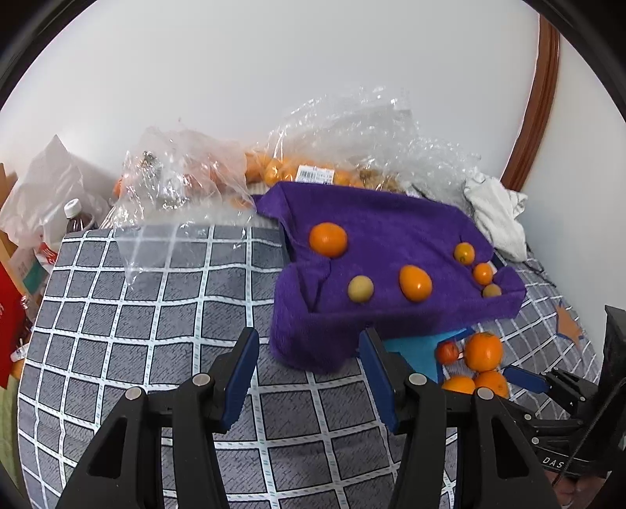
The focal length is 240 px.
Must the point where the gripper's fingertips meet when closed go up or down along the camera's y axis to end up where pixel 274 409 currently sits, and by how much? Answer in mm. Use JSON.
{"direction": "down", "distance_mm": 59}

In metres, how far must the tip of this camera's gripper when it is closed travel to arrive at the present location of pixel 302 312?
0.035

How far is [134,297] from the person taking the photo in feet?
0.588

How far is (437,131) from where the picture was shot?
42.5 centimetres

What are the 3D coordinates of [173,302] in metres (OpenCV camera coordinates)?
(-0.119, 0.027, 0.186)

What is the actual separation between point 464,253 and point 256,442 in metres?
0.328

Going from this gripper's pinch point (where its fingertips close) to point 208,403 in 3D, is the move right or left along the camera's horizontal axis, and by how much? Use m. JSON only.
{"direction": "left", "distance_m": 0.033}

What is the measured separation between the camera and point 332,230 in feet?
0.803

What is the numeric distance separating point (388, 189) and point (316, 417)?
1.171ft

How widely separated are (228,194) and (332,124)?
0.759 ft

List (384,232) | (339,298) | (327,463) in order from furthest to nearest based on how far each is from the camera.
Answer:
(384,232)
(339,298)
(327,463)

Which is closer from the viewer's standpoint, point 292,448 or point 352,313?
point 292,448

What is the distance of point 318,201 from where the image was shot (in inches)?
12.14

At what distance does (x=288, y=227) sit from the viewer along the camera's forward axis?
0.236m

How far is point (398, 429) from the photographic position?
0.061 metres

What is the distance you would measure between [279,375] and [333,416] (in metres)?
0.049

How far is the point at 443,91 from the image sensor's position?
352 mm

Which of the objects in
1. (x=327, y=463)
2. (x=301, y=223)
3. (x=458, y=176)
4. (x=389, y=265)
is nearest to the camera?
(x=327, y=463)

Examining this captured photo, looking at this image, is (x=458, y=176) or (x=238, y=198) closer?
(x=238, y=198)

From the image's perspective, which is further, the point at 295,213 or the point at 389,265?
the point at 295,213

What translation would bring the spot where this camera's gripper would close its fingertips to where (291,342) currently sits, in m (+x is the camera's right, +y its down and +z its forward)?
(-0.013, 0.016, 0.038)

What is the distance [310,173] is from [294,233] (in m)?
0.156

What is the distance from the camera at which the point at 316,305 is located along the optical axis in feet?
0.679

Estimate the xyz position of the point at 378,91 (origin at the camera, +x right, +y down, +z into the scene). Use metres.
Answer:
(0.123, -0.319, 0.323)

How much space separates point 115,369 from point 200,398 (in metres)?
0.137

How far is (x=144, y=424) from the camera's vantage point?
0.166 feet

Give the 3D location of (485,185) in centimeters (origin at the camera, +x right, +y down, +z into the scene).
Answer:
(38.8, -19.2, 39.9)
